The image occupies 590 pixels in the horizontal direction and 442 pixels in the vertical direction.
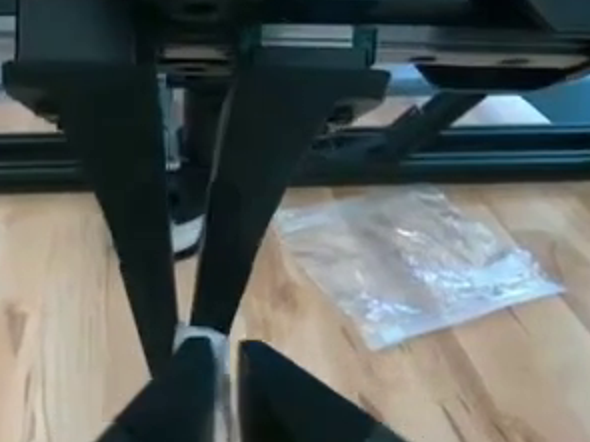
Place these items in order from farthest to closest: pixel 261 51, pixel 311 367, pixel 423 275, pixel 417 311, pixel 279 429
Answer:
pixel 423 275 > pixel 417 311 > pixel 311 367 > pixel 261 51 > pixel 279 429

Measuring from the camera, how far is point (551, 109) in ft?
2.431

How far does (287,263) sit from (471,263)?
134 mm

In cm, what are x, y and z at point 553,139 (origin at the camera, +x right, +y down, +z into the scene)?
(23.1, -7.3, 65.2)

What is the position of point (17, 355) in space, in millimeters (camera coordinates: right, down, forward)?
(-167, 81, 365)

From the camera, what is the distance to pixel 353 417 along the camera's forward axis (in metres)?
0.075

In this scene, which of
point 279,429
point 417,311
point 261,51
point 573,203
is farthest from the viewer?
point 573,203

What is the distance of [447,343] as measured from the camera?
0.427 m

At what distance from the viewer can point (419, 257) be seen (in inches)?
19.61

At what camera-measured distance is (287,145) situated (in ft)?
0.428

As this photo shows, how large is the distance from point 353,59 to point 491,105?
0.642 m

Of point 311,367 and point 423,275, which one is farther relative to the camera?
point 423,275

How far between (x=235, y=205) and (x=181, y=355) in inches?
1.84

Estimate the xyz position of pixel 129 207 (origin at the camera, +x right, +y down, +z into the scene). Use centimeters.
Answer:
(-3.4, -0.3, 13.0)

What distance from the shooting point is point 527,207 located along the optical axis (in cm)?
57.8

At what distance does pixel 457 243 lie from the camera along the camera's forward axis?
520 mm

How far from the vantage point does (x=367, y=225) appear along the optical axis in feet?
1.724

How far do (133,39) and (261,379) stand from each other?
0.072 meters

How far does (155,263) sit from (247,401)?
0.051 m

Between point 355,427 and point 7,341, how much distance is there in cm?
35.6

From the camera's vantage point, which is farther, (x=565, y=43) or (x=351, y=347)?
(x=351, y=347)

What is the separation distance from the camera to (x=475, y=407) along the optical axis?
0.385 meters
